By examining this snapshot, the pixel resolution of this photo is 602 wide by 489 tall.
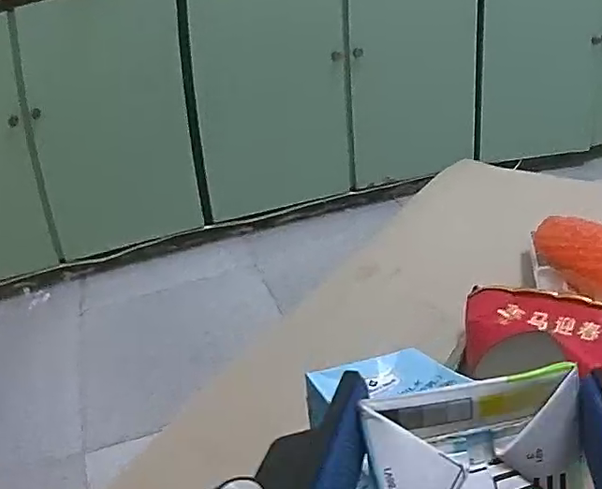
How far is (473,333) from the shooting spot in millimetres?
278

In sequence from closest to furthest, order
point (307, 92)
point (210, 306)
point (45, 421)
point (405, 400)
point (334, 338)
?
point (405, 400), point (334, 338), point (45, 421), point (210, 306), point (307, 92)

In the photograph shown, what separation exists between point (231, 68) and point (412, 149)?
0.603 m

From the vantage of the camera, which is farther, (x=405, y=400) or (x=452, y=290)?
(x=452, y=290)

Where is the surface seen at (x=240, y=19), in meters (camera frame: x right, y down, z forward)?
(-0.180, -0.559, 1.377)

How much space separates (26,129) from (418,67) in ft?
3.595

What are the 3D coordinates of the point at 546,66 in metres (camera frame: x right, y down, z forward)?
(0.772, -0.588, 1.668)

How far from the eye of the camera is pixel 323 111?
1.551 meters

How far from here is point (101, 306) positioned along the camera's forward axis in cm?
138.8

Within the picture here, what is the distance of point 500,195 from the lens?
530 millimetres

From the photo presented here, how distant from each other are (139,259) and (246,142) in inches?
17.32

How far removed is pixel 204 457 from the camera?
0.971 ft

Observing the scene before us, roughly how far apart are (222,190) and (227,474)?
1316 mm

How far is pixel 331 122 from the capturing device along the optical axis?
61.90 inches

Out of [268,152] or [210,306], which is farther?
[268,152]

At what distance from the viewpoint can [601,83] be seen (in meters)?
1.755

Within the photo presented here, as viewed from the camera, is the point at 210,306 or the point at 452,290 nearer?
the point at 452,290

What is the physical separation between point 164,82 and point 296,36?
1.192 ft

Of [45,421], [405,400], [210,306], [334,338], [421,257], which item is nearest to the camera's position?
[405,400]

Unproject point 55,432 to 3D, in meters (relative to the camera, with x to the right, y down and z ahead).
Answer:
(-0.509, 0.357, 1.024)

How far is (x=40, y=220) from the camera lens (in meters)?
1.433

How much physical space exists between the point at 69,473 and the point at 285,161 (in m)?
0.988

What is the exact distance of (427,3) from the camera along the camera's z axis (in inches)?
58.63
